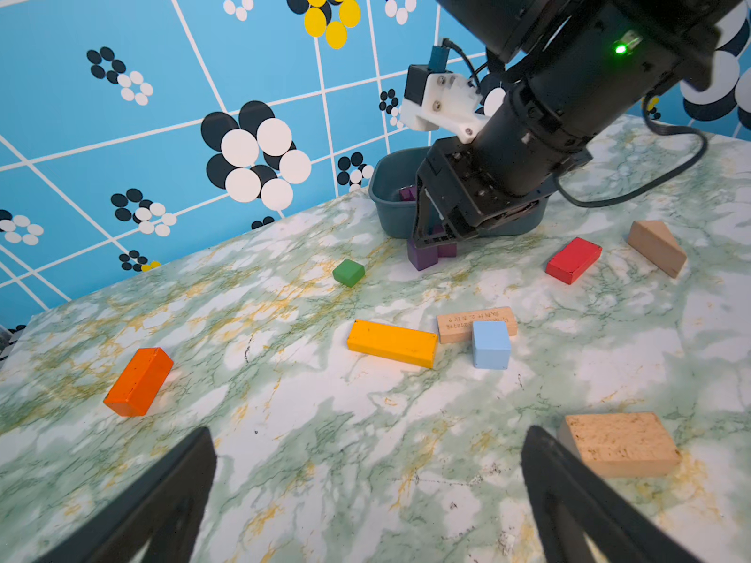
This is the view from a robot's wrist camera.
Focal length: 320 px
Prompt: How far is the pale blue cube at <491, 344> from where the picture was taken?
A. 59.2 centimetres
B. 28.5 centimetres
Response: B. 28.5 centimetres

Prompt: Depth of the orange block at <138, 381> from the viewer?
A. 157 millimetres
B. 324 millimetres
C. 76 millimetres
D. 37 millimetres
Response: B. 324 millimetres

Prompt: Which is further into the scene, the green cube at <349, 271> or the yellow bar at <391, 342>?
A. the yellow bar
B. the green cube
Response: B. the green cube

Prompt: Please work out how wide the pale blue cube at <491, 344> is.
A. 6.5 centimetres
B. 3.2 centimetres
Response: B. 3.2 centimetres

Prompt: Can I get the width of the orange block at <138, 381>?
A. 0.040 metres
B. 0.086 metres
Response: A. 0.040 metres

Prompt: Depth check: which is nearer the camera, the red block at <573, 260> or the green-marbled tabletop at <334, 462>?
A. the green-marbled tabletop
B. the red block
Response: A. the green-marbled tabletop

